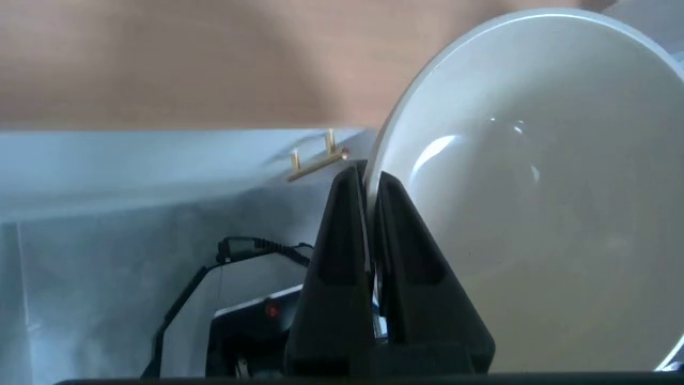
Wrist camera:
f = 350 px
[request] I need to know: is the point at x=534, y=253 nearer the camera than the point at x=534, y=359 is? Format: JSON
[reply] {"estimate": false}
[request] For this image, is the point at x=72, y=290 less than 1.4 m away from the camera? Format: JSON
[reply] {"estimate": true}
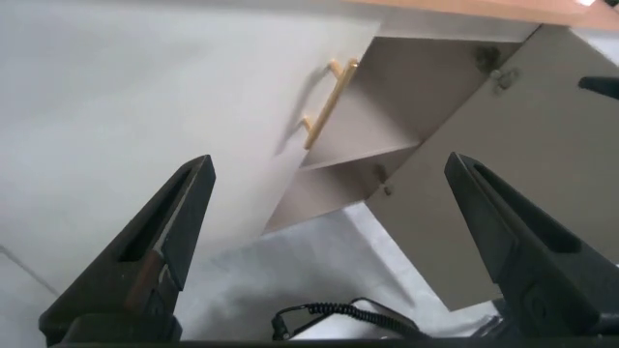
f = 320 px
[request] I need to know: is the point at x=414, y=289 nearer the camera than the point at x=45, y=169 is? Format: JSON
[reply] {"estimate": false}
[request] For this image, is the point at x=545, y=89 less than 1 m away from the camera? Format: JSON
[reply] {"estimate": true}
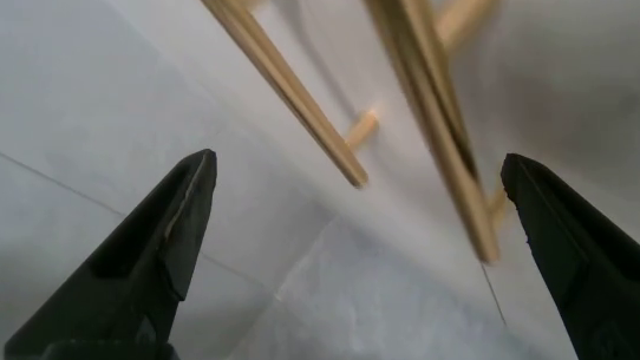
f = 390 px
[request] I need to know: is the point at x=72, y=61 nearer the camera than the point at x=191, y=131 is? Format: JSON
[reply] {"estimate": true}
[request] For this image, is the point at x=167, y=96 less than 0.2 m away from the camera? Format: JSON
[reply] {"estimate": false}
